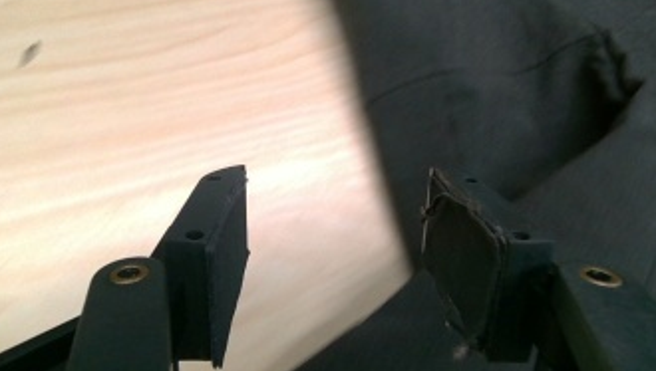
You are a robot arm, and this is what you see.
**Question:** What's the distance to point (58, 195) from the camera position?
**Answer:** Around 6.7 inches.

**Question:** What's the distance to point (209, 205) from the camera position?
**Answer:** Around 3.3 inches.

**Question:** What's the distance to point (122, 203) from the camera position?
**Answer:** Around 6.9 inches.

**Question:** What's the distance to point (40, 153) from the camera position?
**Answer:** Around 7.0 inches.

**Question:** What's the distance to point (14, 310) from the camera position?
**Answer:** Around 5.8 inches.

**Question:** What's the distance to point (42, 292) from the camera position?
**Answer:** Around 6.0 inches.

